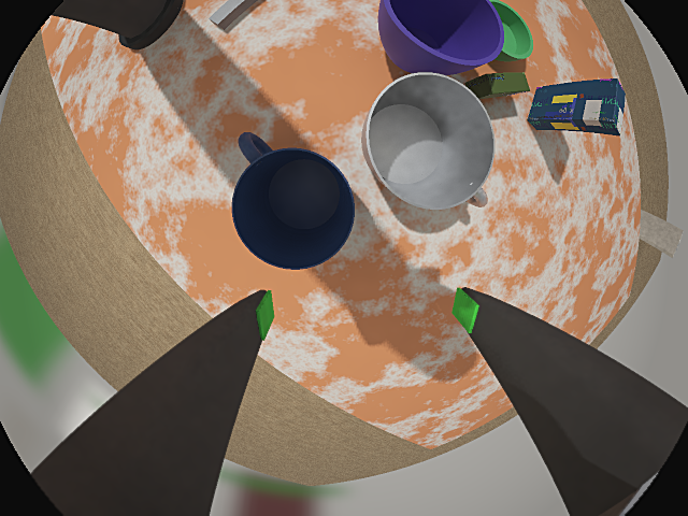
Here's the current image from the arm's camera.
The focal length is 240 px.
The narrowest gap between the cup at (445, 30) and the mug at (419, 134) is 0.010 meters.
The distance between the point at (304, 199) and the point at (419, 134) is 0.122 meters.
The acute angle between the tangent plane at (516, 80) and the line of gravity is 90°.
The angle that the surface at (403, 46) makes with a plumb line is 4°.
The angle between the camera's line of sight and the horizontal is 65°.
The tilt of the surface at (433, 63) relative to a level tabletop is 87°.
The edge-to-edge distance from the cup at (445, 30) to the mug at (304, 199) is 0.094 meters.
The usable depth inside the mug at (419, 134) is 0.073 meters.
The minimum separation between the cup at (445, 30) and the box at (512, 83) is 0.017 meters.
